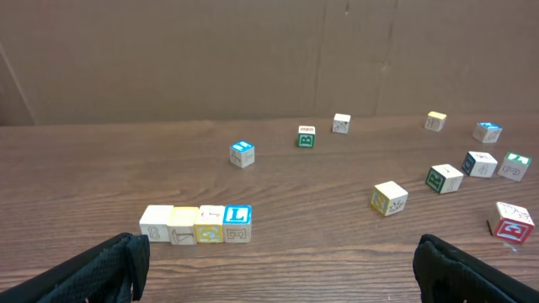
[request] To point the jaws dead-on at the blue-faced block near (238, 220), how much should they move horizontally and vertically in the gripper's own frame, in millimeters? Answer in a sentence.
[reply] To center the blue-faced block near (238, 220) on the tool axis, the gripper moves 34 mm to the left and 124 mm down.
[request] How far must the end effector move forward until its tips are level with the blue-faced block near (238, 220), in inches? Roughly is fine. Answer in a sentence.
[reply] For the fingertips to be even with the blue-faced block near (238, 220), the arm must advance 6 in.
